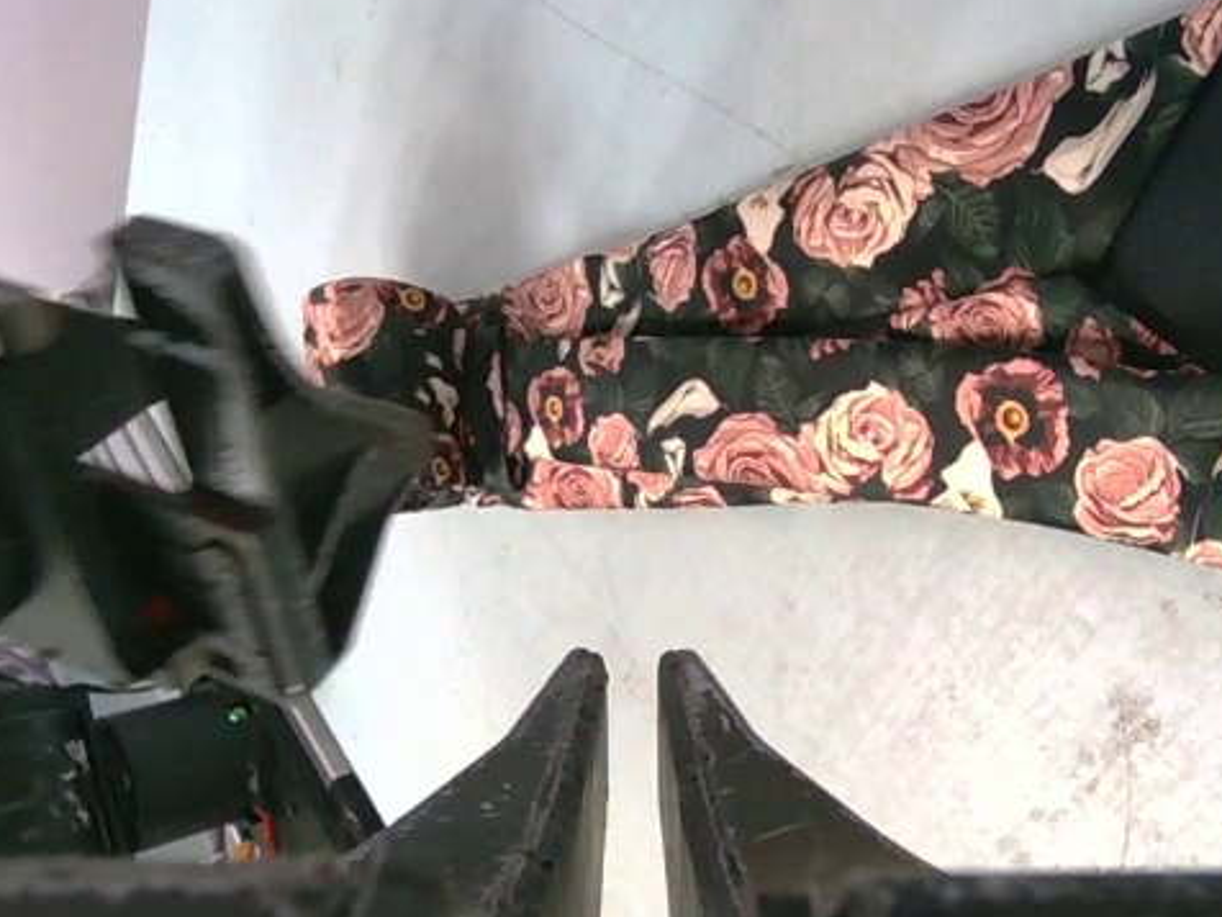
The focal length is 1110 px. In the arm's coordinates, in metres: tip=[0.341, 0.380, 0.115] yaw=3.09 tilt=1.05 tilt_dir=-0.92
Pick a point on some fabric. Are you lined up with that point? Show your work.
Fabric: at (1102, 309)
Spot straight below the gripper: (1031, 565)
Offset right in the image ≈ 0.016 m
Offset up in the image ≈ 0.049 m
Image right, in the arm's axes = (cos(yaw), sin(yaw)) = (cos(3.09), sin(3.09)) = (-0.999, 0.052)
Image up, in the arm's axes = (-sin(yaw), cos(yaw)) = (-0.052, -0.999)
Move = offset right × image right + offset up × image up = 0.016 × (-0.999, 0.052) + 0.049 × (-0.052, -0.999) = (-0.019, -0.048) m
Goal = tip + move = (0.341, 0.380) + (-0.019, -0.048) = (0.322, 0.332) m
Length of the move = √((-0.019)² + (-0.048)²) = 0.052 m
Lined up (within 0.02 m)? 0.052 ≥ 0.02, so no
